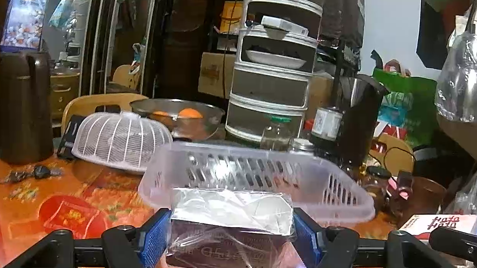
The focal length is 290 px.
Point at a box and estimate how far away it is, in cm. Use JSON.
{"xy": [211, 83], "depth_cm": 148.7}
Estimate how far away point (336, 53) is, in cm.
111.4
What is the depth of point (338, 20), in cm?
108.0
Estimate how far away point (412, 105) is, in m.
1.018
